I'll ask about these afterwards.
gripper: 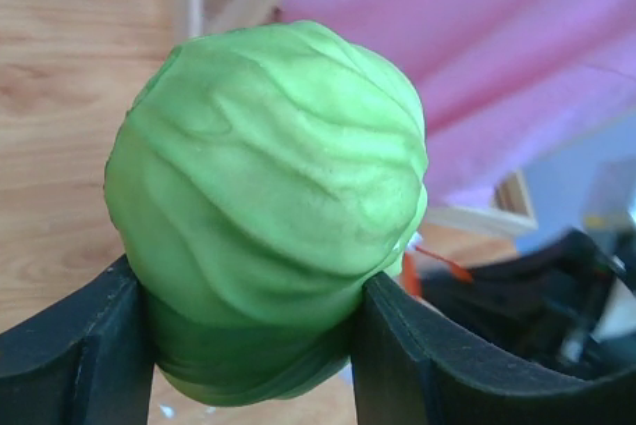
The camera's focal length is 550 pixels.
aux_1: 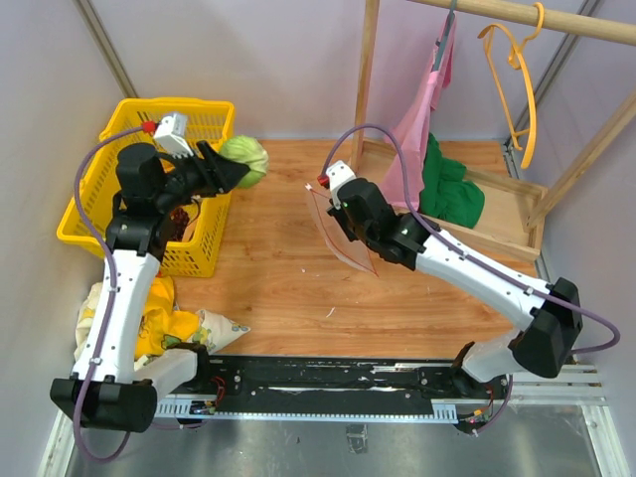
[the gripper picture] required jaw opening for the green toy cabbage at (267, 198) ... 6.6 cm
